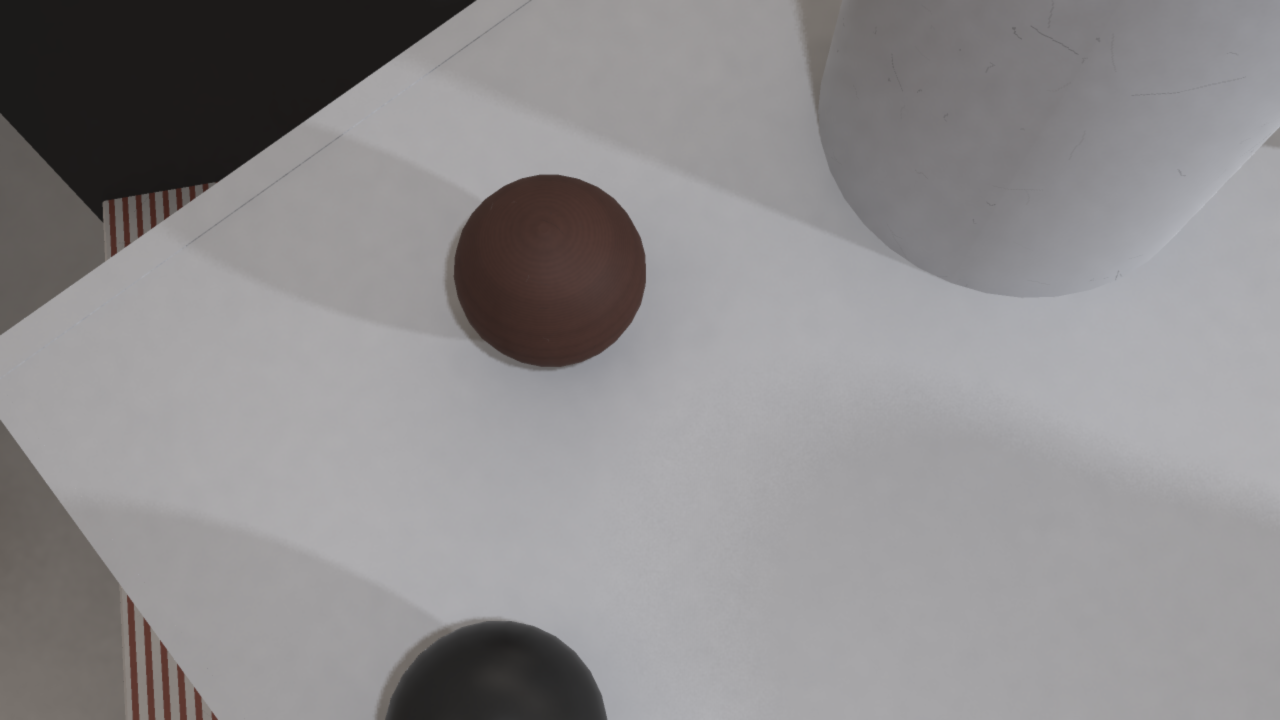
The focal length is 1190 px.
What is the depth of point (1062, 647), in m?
0.241
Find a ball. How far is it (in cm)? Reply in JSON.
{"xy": [550, 270], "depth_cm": 22.8}
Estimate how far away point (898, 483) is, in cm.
25.3
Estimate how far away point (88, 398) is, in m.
0.259
